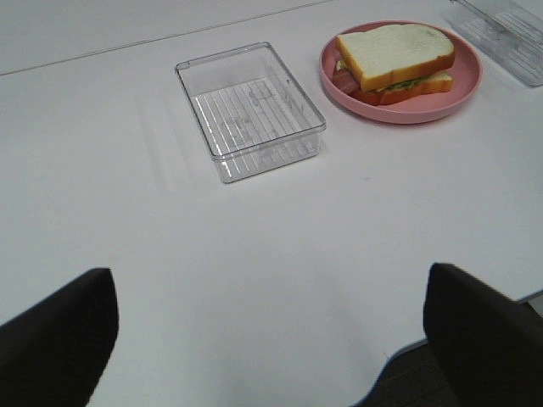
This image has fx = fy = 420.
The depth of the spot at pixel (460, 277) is 0.106 metres.
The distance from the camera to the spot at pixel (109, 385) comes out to 0.339 metres.
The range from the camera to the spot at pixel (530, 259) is 0.396 metres.
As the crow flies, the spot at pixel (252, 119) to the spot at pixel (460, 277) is 0.457 metres.
